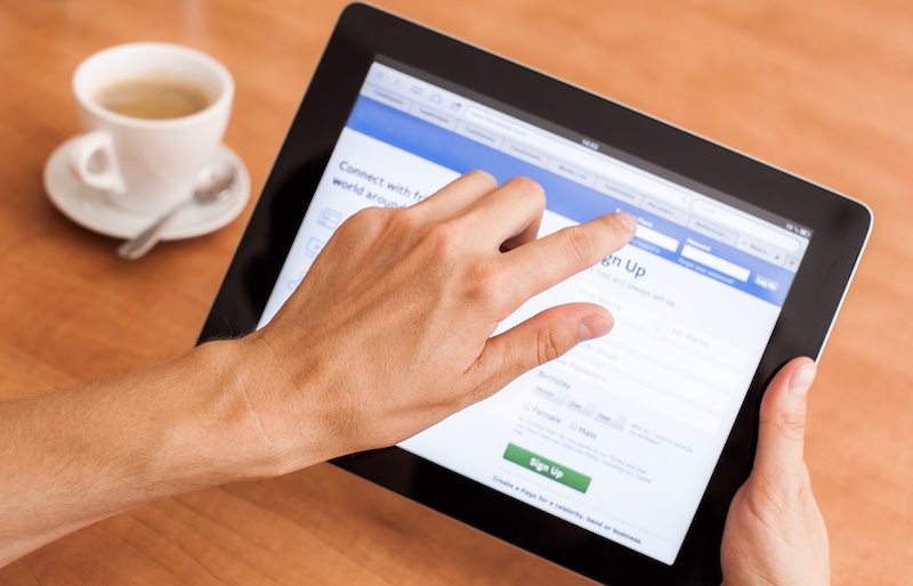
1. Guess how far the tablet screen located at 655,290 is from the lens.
698 millimeters
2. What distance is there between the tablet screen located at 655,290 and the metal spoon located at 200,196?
284 millimeters
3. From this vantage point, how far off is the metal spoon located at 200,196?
838 millimeters
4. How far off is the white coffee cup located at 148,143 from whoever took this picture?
792 millimeters
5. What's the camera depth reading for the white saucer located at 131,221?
826 millimeters
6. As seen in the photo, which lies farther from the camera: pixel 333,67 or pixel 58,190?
pixel 58,190
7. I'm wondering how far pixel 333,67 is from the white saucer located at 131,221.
181 millimeters
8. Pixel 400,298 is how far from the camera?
638 millimeters
